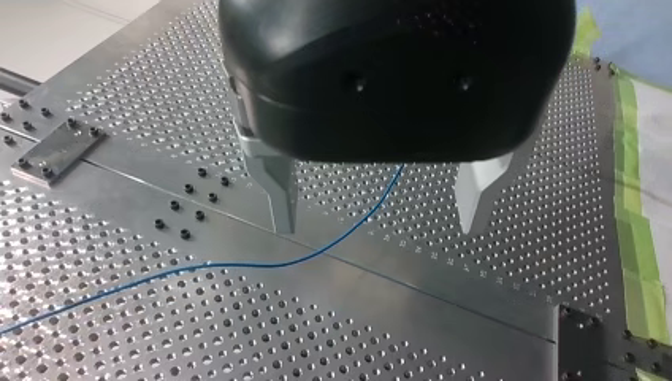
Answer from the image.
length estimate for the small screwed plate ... 98 mm
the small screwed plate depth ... 551 mm
